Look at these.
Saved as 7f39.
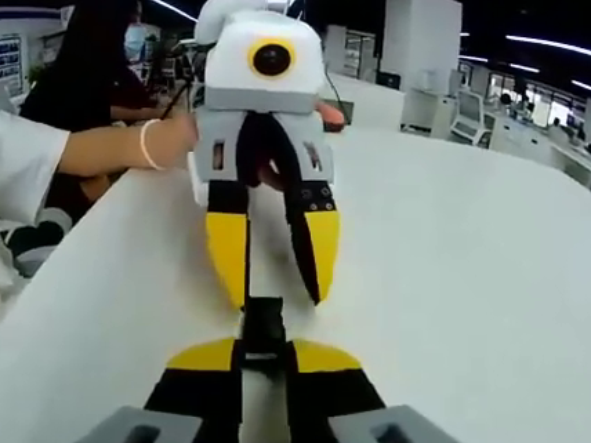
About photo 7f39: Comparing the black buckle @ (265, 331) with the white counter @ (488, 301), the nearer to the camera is the black buckle.
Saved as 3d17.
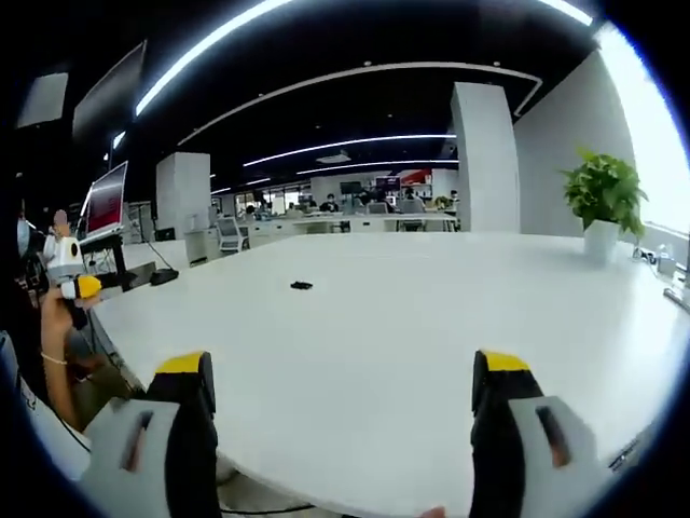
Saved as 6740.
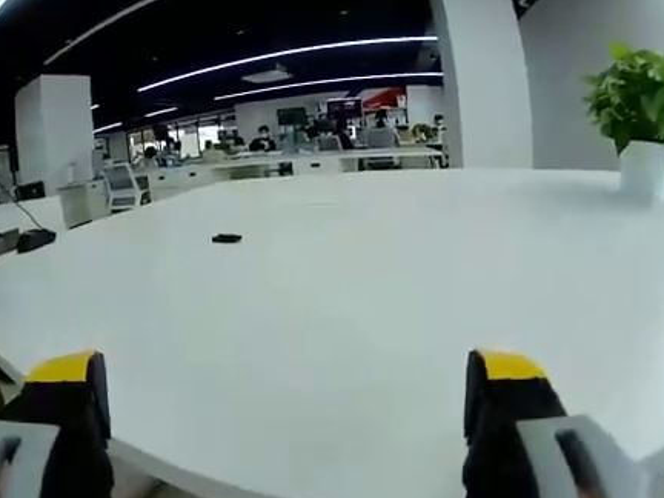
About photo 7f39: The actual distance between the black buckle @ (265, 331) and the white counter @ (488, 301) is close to one hundred fifty-two millimetres.
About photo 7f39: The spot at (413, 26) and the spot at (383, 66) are one thousand one hundred forty-four millimetres apart.
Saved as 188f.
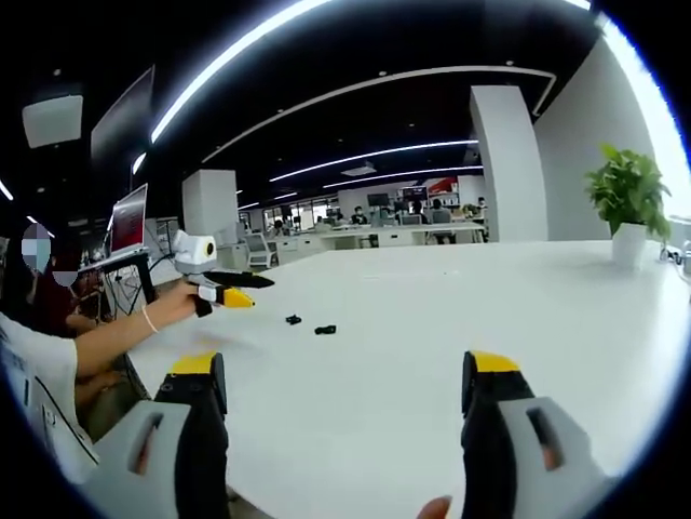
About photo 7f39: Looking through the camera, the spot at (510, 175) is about four hundred forty-two millimetres away.
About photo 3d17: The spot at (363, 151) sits four thousand seven hundred seventy-seven millimetres from the camera.
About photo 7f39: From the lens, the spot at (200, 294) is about one hundred fifty-four millimetres away.
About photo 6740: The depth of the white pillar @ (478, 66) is two thousand three hundred fourteen millimetres.
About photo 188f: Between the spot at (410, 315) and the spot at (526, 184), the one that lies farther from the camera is the spot at (526, 184).
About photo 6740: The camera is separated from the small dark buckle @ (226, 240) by four hundred thirty-seven millimetres.
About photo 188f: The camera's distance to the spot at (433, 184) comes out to four thousand six hundred seventy millimetres.
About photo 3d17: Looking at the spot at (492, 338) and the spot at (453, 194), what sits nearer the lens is the spot at (492, 338).
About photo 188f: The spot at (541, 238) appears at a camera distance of two thousand twenty-nine millimetres.
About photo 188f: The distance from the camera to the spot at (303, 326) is three hundred sixty-eight millimetres.
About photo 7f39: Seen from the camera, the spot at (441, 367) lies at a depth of one hundred twenty-three millimetres.
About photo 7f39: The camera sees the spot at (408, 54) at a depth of three thousand eight hundred twenty-two millimetres.
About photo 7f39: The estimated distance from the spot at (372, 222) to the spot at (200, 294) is one hundred fifty-one millimetres.
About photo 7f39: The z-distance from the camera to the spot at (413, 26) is three thousand five hundred eighty-nine millimetres.
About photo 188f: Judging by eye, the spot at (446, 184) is four thousand five hundred eighty-four millimetres from the camera.
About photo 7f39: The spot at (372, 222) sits two hundred forty-one millimetres from the camera.
